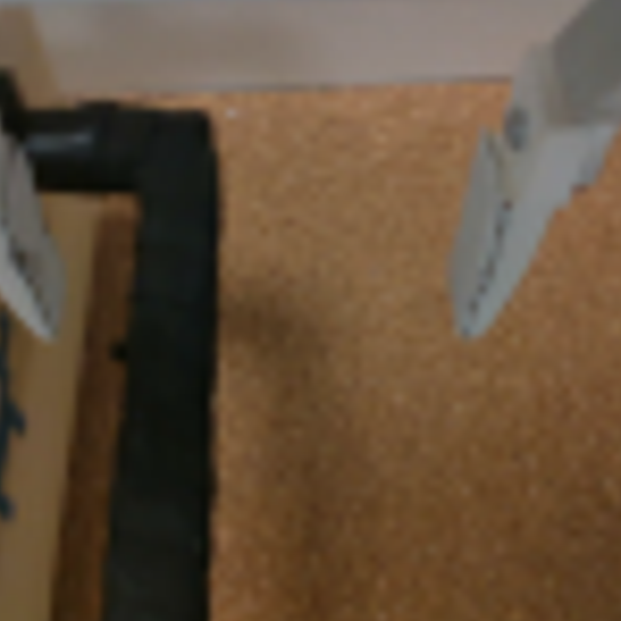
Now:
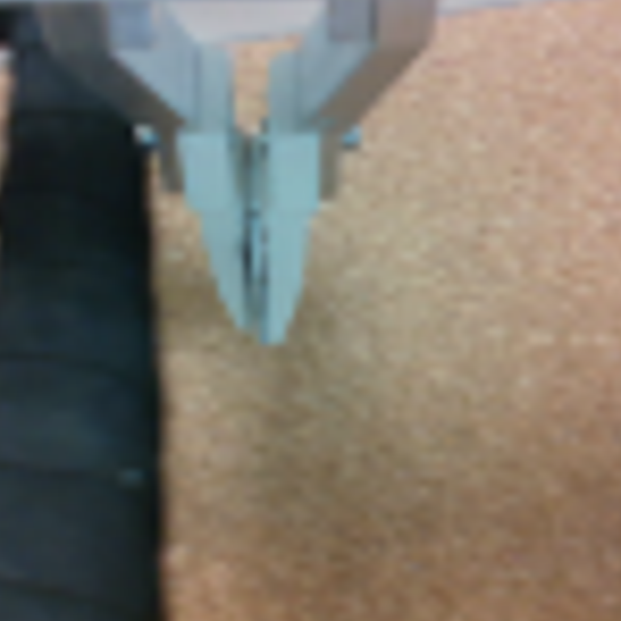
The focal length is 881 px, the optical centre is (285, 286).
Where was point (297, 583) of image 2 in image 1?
[281, 553]
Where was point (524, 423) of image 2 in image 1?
[450, 445]
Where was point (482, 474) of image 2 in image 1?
[416, 481]
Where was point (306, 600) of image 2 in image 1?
[286, 565]
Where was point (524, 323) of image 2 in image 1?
[459, 366]
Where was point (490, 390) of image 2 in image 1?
[429, 418]
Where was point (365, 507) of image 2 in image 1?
[331, 501]
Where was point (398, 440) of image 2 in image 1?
[359, 452]
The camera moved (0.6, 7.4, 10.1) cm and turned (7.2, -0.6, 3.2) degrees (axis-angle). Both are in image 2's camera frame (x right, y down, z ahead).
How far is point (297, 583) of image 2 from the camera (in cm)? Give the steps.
Match in image 1: (281, 553)
Lens distortion: small
With the camera's turn undone = (281, 553) rotated by (-7.2, 0.6, -3.2) degrees = (309, 679)
Shift in y = 679 - 583 = 96 px
Pixels from centre = 679 - 286 = 393 px
Depth = (focal length × move down - pixels from centre × move ahead) / shift = (881 × 7.4 - 393 × 10.1) / 96 = (6519.4 - 3969.3) / 96 = 2550.1 / 96 = 26.6 cm
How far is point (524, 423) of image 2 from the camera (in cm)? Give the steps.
Match in image 1: (450, 445)
Lens distortion: small
With the camera's turn undone = (450, 445) rotated by (-7.2, 0.6, -3.2) degrees = (477, 553)
Shift in y = 553 - 423 = 130 px
Pixels from centre = 553 - 286 = 267 px
Depth = (focal length × move down - pixels from centre × move ahead) / shift = (881 × 7.4 - 267 × 10.1) / 130 = (6519.4 - 2696.7) / 130 = 3822.7 / 130 = 29.4 cm
